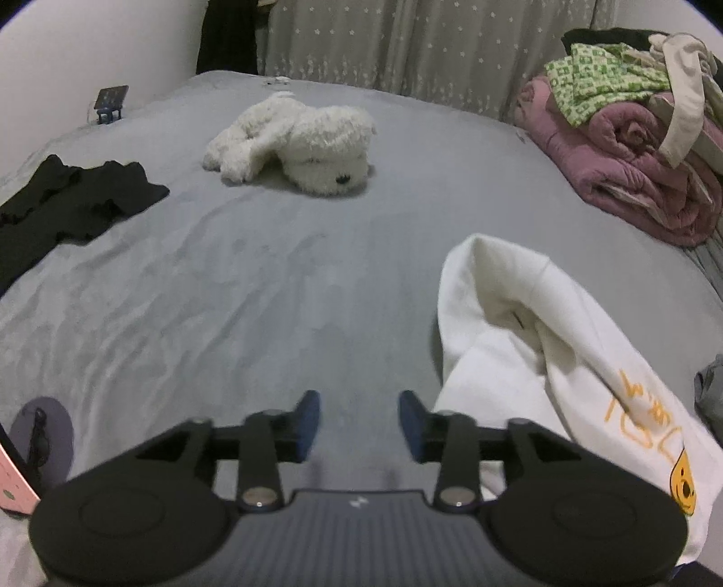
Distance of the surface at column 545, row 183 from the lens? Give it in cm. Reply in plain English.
The z-distance from the camera to the surface at column 545, row 183 is 63.6 cm.
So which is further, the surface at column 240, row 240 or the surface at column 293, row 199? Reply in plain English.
Between the surface at column 293, row 199 and the surface at column 240, row 240, the one that lies farther from the camera is the surface at column 293, row 199.
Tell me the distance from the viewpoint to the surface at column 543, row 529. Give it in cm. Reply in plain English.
From the look of it, the surface at column 543, row 529 is 4.6 cm from the camera.
